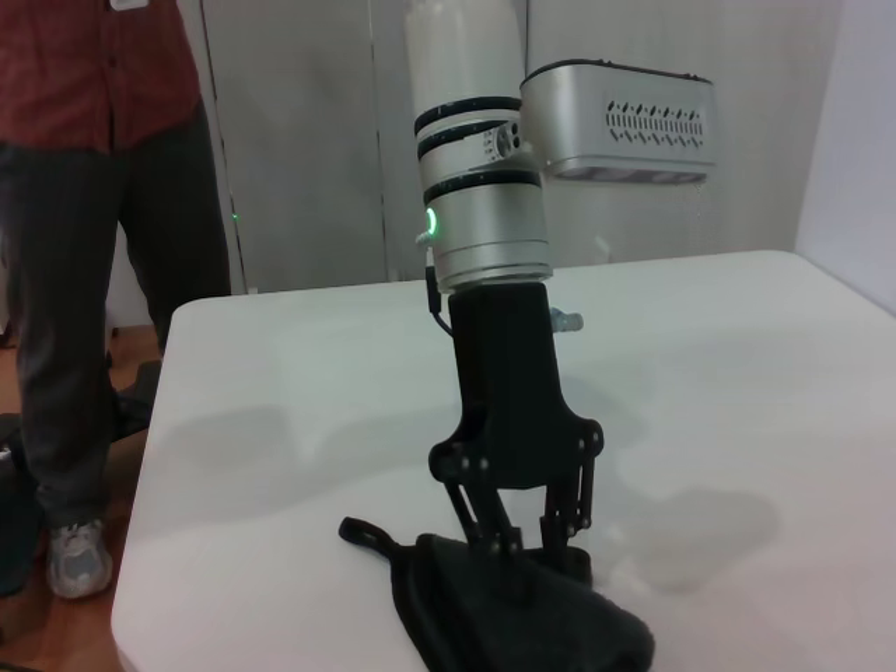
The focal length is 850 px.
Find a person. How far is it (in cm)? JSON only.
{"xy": [97, 212], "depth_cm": 113.0}
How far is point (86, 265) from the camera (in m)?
1.157
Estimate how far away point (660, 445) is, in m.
0.532
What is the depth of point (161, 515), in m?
0.475
